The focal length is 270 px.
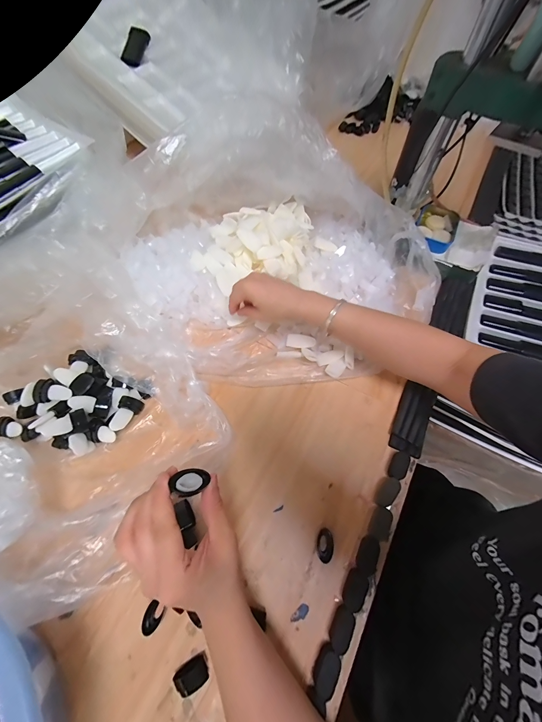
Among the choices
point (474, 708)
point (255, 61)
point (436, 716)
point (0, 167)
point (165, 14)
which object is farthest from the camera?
point (165, 14)

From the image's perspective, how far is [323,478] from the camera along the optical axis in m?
0.358

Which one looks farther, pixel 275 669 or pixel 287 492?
pixel 287 492

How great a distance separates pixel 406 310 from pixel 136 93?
73.9cm

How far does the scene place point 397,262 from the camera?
50.8 centimetres

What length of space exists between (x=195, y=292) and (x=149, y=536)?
0.375 m

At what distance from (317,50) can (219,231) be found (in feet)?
1.755

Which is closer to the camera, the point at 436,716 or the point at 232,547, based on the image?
the point at 232,547

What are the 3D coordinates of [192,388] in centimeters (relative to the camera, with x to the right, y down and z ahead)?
(-11.4, 4.0, 38.4)

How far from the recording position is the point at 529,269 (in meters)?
0.542

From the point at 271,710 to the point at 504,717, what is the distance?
0.555 ft

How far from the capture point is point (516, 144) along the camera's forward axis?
355mm

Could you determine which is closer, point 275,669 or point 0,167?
point 275,669

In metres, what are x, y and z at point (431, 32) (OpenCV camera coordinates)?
(0.437, -0.896, 0.724)

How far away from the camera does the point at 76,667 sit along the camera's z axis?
0.282m

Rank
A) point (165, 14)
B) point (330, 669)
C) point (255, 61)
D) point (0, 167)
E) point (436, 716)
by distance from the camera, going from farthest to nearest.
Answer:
point (165, 14)
point (255, 61)
point (0, 167)
point (436, 716)
point (330, 669)

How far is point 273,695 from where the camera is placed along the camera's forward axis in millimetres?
224

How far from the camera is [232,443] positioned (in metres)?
0.373

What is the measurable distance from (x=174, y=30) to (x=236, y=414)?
0.940m

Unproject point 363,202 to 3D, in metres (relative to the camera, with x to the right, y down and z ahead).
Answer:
(0.168, -0.288, 0.482)

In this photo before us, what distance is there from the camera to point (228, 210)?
0.568m

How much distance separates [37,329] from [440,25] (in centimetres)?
119.6

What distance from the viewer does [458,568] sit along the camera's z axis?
33.1 centimetres
